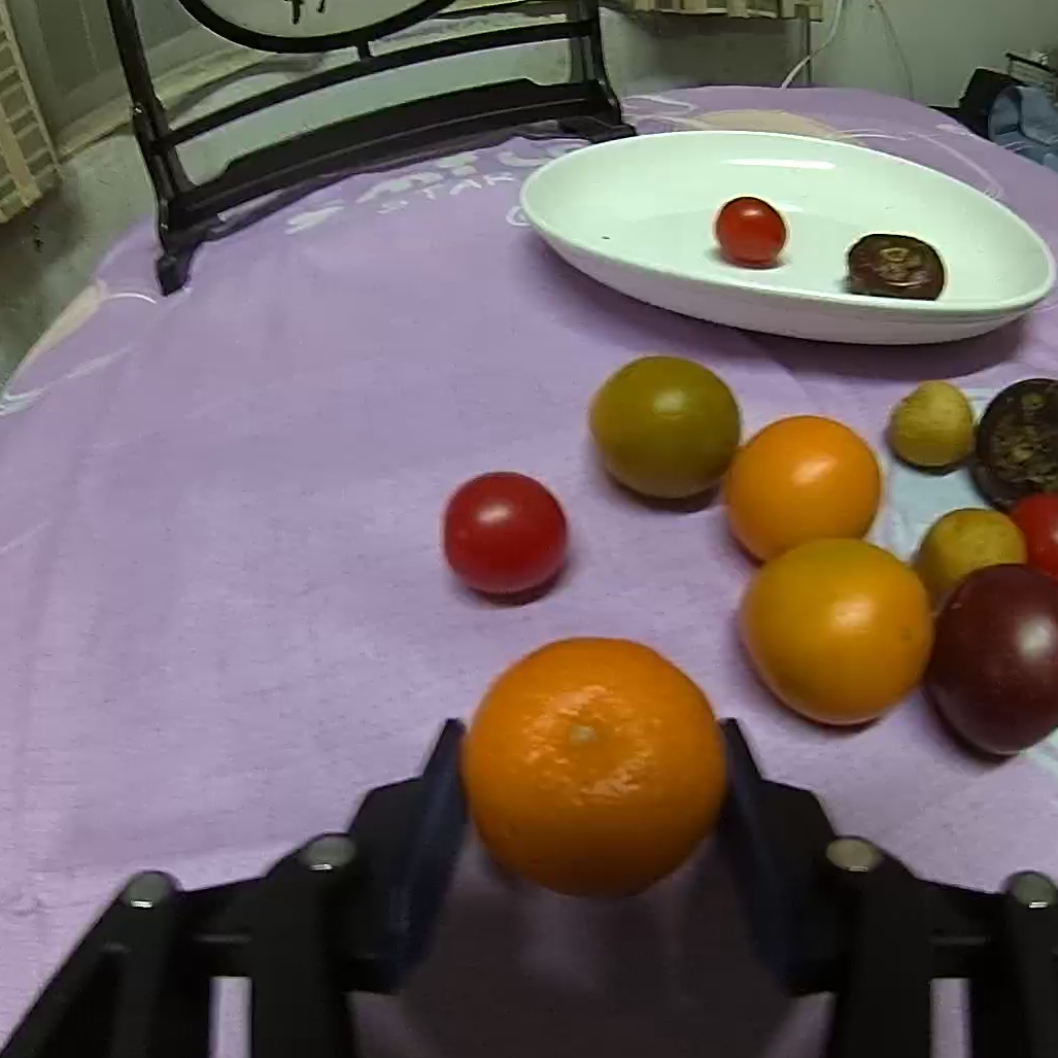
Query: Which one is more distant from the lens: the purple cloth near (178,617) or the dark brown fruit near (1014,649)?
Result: purple cloth
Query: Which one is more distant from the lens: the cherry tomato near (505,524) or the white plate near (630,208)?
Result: white plate
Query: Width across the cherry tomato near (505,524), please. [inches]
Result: 1.1
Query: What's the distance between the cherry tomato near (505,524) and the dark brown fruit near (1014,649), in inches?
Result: 4.2
